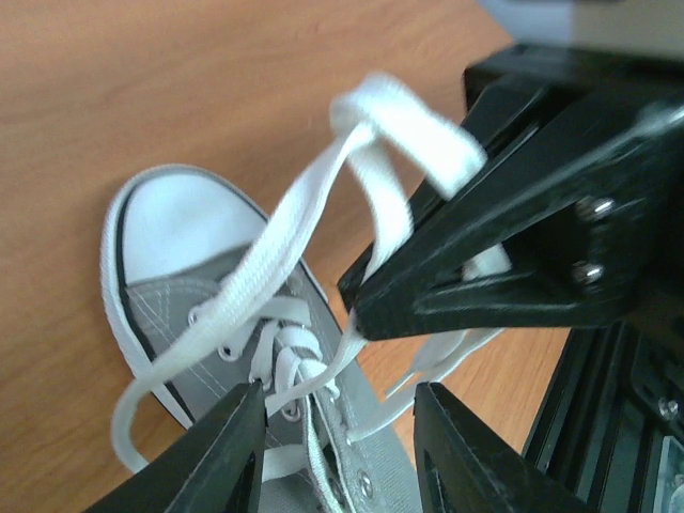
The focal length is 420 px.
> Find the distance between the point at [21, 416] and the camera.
157 mm
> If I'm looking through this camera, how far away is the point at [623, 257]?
108 mm
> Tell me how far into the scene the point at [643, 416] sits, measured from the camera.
308 mm
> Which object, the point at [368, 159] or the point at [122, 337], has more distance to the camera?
The point at [122, 337]
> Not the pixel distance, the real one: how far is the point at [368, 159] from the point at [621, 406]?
315 mm
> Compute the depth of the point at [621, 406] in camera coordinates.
303 mm
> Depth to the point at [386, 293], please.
104 mm
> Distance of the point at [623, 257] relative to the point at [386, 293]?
64 mm
